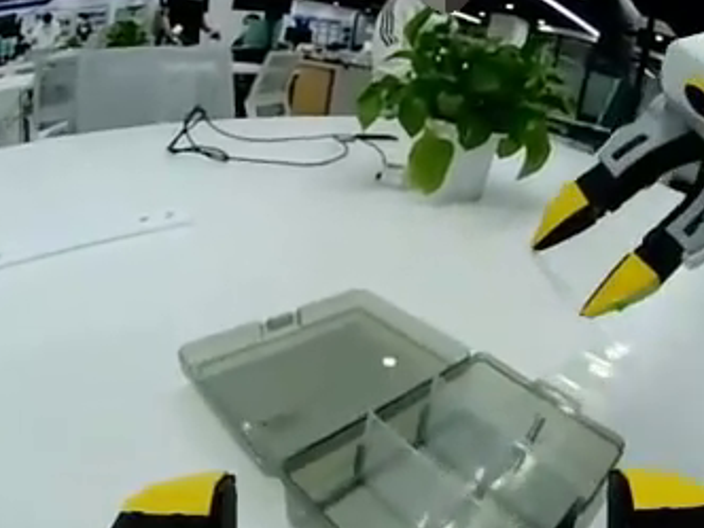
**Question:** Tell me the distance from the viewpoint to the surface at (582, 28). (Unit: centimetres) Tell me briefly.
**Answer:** The surface at (582, 28) is at a depth of 413.2cm.

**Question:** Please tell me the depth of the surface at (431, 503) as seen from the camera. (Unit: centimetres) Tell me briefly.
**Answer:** The depth of the surface at (431, 503) is 22.2cm.

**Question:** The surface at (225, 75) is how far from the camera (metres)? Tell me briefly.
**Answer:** The camera sees the surface at (225, 75) at a depth of 1.140m.

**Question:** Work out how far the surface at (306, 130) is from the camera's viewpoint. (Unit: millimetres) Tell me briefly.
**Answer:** The range from the camera to the surface at (306, 130) is 1061mm.

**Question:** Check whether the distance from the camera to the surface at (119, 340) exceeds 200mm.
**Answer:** yes

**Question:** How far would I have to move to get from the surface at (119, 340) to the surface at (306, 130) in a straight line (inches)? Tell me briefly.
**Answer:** The estimated distance from the surface at (306, 130) to the surface at (119, 340) is 33.2in.

